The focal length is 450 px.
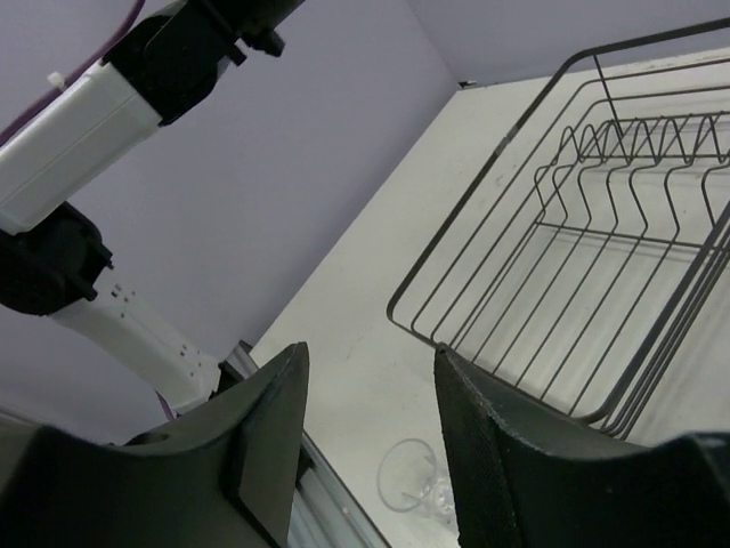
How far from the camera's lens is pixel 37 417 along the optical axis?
74.0cm

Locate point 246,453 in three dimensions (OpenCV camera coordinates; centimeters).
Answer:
(-2.1, 2.9, 7.4)

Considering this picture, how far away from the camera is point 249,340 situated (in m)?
0.901

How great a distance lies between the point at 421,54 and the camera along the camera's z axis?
0.938m

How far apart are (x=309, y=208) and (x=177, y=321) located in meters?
0.328

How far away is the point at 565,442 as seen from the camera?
0.063m

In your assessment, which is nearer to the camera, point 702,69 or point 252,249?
point 702,69

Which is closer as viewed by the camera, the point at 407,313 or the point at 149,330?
the point at 149,330

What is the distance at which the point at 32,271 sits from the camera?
15.18 inches

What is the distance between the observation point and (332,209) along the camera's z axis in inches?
36.30

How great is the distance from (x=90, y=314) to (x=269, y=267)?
1.480ft

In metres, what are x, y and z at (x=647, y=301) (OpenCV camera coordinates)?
(0.254, 0.019, 0.414)

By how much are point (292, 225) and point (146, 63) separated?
597 mm

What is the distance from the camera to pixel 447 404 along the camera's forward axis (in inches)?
4.68

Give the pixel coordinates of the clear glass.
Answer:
(416, 480)

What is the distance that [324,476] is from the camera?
54.8 cm

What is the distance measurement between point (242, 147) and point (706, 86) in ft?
2.255

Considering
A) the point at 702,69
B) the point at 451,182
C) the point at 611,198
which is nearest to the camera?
the point at 611,198
